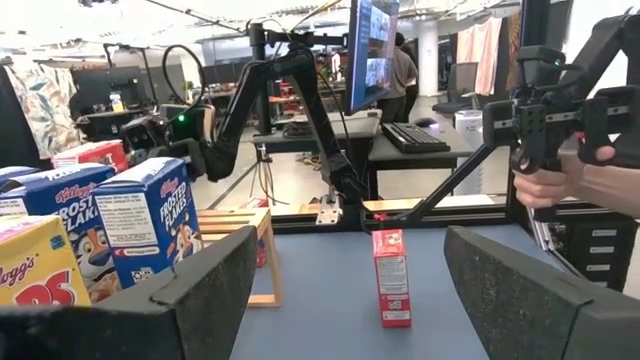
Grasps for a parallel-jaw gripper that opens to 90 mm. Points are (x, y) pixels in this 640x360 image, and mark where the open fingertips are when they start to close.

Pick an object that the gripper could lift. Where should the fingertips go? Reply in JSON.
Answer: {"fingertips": [[365, 262], [412, 259]]}

